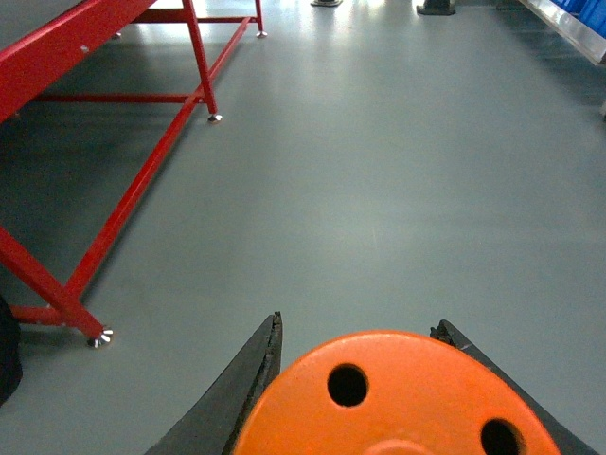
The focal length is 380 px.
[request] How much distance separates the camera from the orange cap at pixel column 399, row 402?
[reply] Roughly 6.1 cm.
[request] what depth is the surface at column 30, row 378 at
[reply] Around 111.2 cm.
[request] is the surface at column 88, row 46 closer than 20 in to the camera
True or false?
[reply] false
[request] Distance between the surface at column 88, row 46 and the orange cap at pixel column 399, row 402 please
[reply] Just about 128.0 cm.
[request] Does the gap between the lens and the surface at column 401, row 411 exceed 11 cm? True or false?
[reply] false
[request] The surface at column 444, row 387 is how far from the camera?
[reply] The depth is 6.2 cm.
